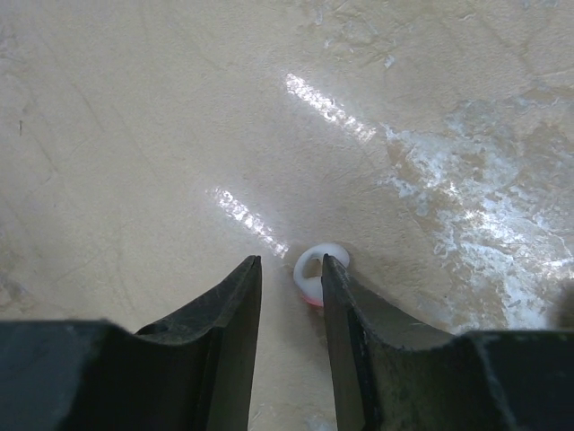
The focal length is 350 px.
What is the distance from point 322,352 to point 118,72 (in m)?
0.188

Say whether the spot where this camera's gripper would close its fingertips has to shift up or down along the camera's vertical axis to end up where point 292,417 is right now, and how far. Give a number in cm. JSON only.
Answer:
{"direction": "down", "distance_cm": 7.7}

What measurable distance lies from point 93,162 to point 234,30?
11.2 centimetres

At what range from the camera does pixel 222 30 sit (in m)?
0.179

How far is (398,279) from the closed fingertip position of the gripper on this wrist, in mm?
48

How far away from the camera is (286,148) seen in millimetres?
169

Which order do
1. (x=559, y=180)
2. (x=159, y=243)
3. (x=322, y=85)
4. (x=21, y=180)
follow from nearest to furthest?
(x=559, y=180) < (x=322, y=85) < (x=159, y=243) < (x=21, y=180)

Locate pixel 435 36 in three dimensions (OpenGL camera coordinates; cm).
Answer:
(6.0, 7.8, -14.7)

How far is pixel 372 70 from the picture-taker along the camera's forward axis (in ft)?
0.511

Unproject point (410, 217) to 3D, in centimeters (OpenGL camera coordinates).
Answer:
(5.0, 0.1, -15.1)

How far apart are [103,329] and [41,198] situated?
9.20 inches

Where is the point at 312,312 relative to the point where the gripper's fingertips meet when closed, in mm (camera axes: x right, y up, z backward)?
(10, -25, -16)

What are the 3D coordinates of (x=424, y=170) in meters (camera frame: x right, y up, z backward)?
(0.055, 0.022, -0.149)

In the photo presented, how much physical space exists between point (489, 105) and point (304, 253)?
0.328 ft

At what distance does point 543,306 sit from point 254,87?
0.518 ft

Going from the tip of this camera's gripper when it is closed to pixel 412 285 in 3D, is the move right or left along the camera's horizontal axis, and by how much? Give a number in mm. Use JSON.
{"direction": "right", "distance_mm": 52}

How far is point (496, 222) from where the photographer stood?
5.56 inches

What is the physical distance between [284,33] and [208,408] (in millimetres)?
162

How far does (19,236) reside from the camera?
0.741ft

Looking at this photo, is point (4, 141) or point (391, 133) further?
point (4, 141)

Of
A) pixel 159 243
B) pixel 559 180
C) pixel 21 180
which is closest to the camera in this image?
pixel 559 180

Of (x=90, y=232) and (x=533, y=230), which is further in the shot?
(x=90, y=232)

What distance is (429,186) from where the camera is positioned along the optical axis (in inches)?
5.87

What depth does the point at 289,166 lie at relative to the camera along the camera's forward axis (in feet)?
0.552

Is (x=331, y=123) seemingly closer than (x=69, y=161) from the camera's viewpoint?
Yes

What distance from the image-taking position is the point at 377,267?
0.512ft

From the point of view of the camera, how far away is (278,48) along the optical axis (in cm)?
16.9
